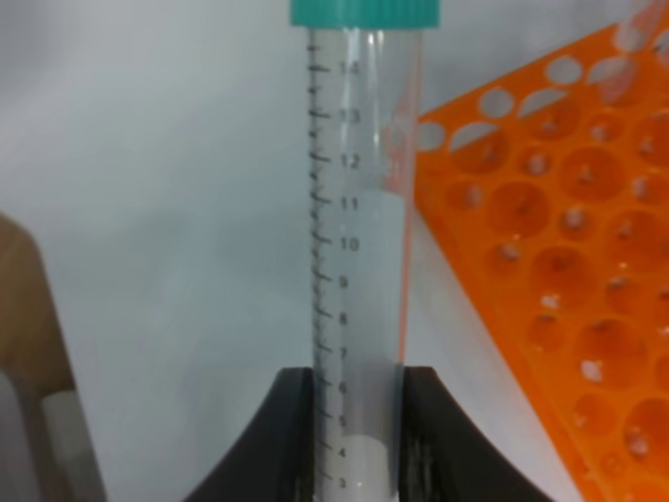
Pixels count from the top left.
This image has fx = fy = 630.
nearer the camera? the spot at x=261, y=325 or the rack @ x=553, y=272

the rack @ x=553, y=272

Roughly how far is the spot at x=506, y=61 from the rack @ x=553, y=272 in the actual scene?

5.8 inches

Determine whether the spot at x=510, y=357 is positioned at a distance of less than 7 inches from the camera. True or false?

false

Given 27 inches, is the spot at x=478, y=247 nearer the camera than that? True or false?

true

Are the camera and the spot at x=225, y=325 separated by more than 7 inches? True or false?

true

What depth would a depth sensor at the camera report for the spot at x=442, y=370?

12.9 inches

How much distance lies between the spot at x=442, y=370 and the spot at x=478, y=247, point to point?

2.7 inches

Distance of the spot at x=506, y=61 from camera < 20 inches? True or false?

true

